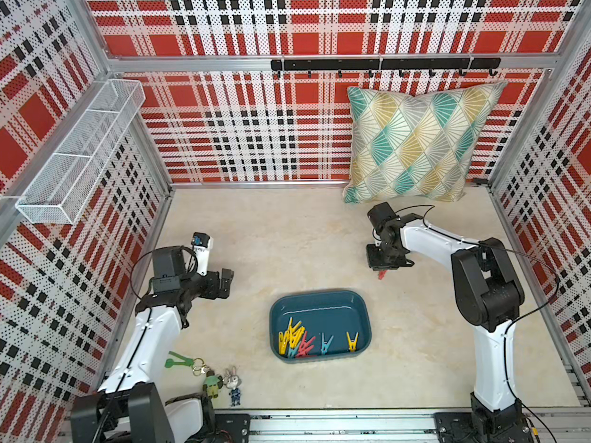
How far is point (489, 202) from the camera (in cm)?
119.6
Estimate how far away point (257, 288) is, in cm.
98.4
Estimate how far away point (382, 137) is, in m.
0.953
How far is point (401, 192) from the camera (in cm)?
110.0
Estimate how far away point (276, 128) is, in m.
1.119
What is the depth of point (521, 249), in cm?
112.2
